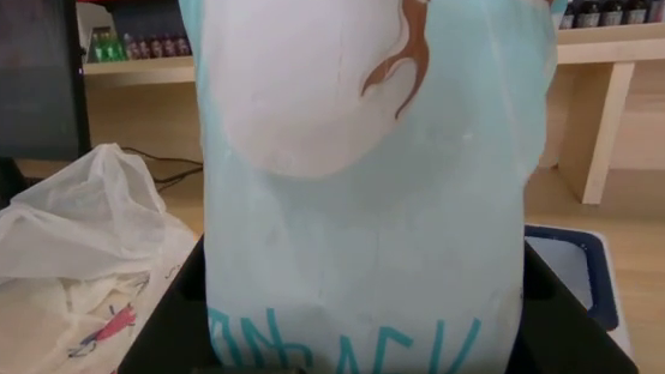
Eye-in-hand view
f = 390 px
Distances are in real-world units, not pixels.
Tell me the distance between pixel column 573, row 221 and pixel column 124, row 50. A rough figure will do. 2373 millimetres
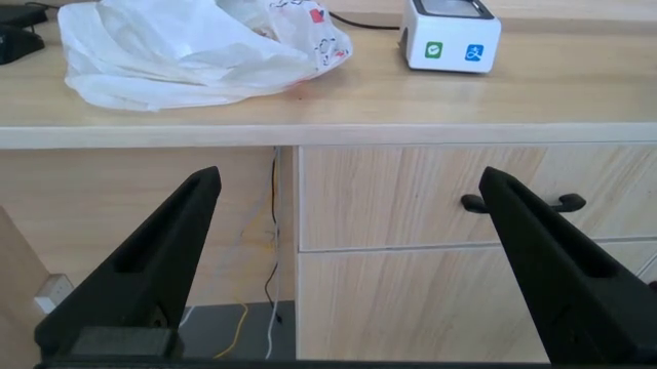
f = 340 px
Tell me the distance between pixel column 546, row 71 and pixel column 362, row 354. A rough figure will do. 484 millimetres
